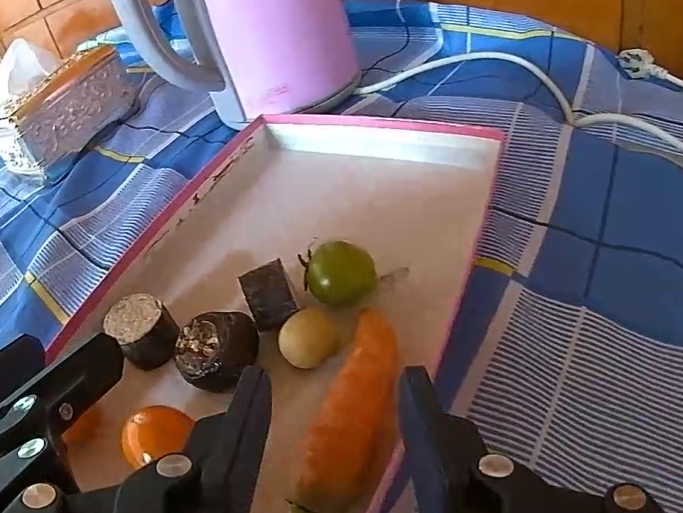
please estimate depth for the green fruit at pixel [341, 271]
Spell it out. Two hundred sixteen millimetres.
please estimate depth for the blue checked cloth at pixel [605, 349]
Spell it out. One hundred eighty-seven millimetres.
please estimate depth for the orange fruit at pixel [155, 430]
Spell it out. One hundred sixty-seven millimetres.
